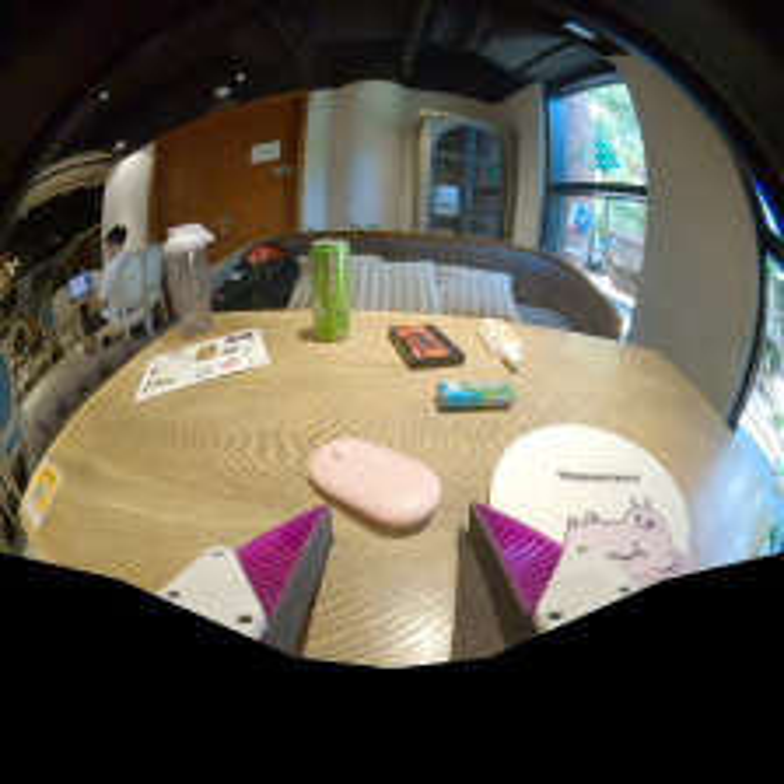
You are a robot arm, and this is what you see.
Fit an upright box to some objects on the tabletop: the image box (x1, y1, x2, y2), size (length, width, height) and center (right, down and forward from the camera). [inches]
1. pink computer mouse: [308, 438, 441, 528], [3.9, 2.1, 0.9], [-0.5, 2.7, 8.7] in

